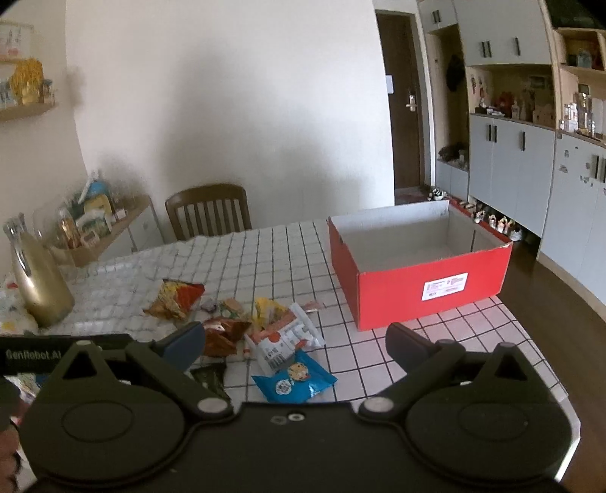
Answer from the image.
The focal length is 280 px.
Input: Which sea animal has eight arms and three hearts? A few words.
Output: The octopus
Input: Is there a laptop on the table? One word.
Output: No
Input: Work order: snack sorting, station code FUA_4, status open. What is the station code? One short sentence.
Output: The station code is FUA_4.
Input: Find the real distance, not the image one, between the checked tablecloth at (288,258) and the point at (450,253). In cm, please. Number only.
Output: 36.5
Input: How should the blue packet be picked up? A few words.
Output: Gently, without crushing it
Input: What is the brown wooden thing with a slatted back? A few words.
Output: A wooden chair
